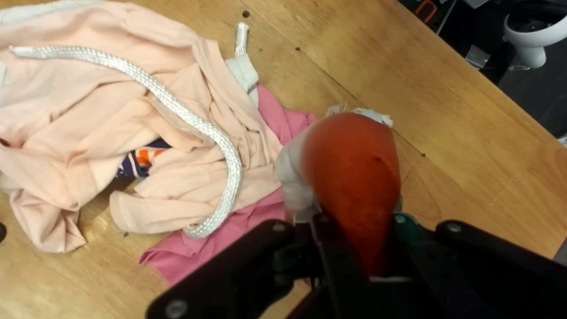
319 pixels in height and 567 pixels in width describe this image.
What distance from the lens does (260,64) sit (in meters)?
0.402

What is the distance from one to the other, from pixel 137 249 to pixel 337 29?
14.25 inches

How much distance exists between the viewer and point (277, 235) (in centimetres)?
11.6

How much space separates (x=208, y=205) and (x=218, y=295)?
0.897 feet

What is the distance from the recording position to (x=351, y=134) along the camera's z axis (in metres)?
0.135

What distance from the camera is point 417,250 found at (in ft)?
0.330

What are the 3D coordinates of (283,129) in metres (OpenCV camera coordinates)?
(-0.001, -0.039, 0.393)

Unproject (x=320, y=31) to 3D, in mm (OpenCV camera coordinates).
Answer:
(45, -167, 416)

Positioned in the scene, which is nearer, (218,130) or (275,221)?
(275,221)

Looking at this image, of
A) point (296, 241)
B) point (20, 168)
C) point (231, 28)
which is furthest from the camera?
point (231, 28)

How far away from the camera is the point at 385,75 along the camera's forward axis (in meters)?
0.424

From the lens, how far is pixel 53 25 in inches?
13.63

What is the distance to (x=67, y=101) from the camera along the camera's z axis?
317mm

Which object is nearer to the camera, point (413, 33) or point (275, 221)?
point (275, 221)

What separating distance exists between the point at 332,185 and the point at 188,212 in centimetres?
25.4

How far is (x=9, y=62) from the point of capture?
360mm

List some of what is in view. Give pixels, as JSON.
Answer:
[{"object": "white rope", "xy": [232, 164]}]

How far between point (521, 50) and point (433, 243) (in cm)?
61.3
